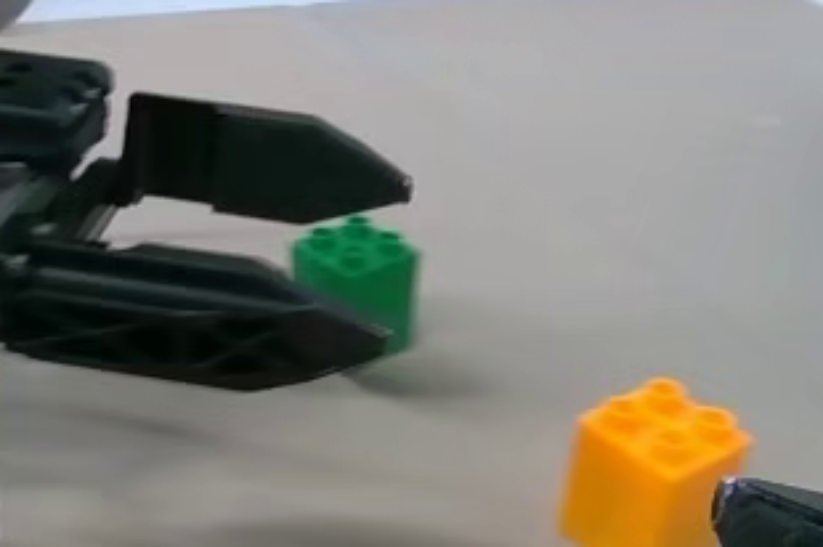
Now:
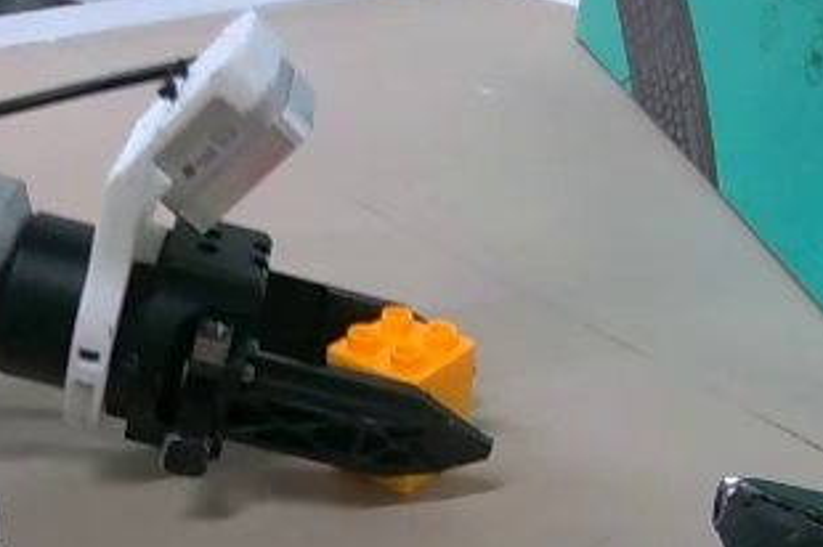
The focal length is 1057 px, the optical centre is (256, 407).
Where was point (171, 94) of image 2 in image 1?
moved
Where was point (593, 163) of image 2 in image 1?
out of view
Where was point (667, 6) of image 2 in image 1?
out of view
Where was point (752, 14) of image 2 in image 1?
out of view
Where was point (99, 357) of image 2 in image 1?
moved
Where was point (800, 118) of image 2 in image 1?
out of view
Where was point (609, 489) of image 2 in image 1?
out of view
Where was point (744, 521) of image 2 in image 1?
on the gripper
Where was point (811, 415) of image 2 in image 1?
out of view
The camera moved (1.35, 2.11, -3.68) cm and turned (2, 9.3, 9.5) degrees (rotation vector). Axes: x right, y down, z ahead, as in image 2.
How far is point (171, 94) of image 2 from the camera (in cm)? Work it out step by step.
Same point in image 1: it moved, so can't triangulate
Depth by eye: about 26.2 cm
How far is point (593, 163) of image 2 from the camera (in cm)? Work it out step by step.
Same point in image 1: out of view, so can't triangulate
Depth by eye: about 50.2 cm
